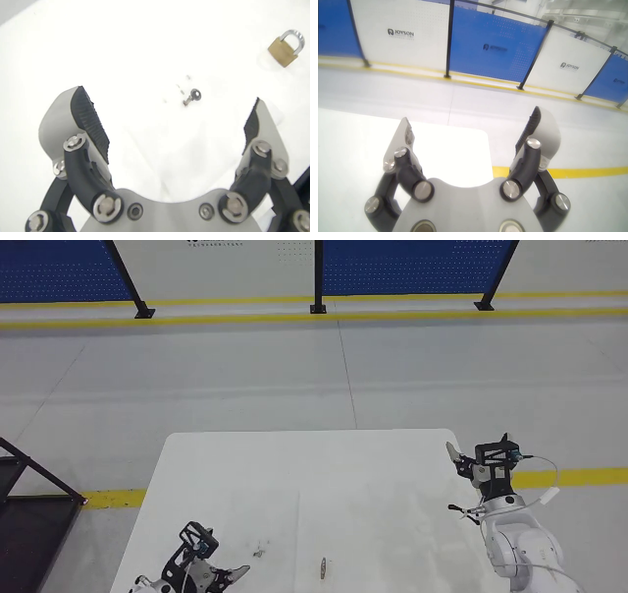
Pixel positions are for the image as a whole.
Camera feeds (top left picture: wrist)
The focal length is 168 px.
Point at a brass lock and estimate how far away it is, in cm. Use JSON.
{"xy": [283, 50], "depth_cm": 26.7}
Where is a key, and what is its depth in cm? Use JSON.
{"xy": [195, 95], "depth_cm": 27.2}
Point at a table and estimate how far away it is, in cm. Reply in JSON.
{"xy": [122, 12], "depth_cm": 34.1}
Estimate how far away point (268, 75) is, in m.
0.279
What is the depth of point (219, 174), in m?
0.236
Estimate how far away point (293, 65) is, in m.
0.284
